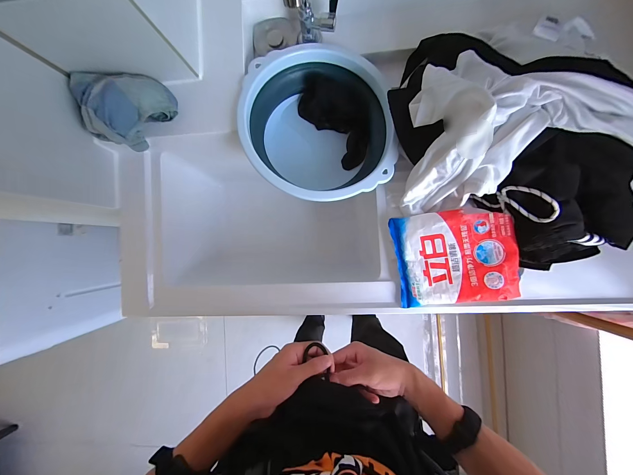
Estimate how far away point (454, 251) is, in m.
0.450
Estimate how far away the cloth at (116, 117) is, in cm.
46.1
